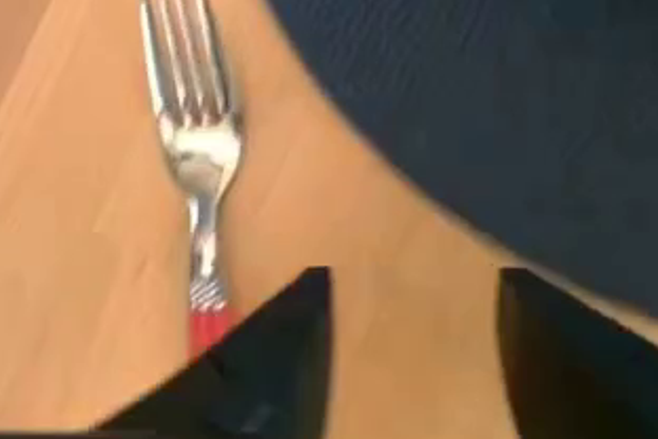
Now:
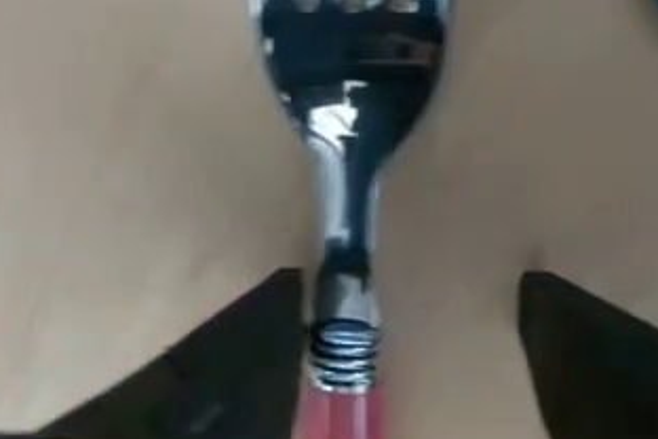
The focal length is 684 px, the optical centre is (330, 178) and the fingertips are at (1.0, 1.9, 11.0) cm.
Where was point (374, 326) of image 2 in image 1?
[222, 277]
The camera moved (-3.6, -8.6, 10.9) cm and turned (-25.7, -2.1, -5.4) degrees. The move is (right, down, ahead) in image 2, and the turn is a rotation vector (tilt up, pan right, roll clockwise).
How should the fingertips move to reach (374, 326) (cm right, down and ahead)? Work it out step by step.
Same point in image 1: (222, 277)
Lens distortion: small
With the camera's turn undone = (222, 277) rotated by (25.7, 2.1, 5.4) degrees = (250, -47)
Shift in y = -47 − 326 = -373 px
Pixels from centre = -47 − 178 = -225 px
Depth = (focal length × move down − pixels from centre × move ahead) ÷ shift = (684 × (-8.6) − (-225) × 10.9) ÷ (-373) = (-5882.4 − (-2452.5)) ÷ (-373) = -3429.9 ÷ (-373) = 9.2 cm
Right of the camera = (x − centre x) × depth ÷ focal length = (374 − 330) × 9.2 ÷ 684 = 0.6 cm
Down from the camera = (y − centre y) × depth ÷ focal length = (326 − 178) × 9.2 ÷ 684 = 2.0 cm
From the fingertips = (right, down, depth) − fingertips = (0.6, 2.0, 9.2) − (1.0, 1.9, 11.0) = (-0.4, 0.1, -1.8) cm
Between the fingers? yes
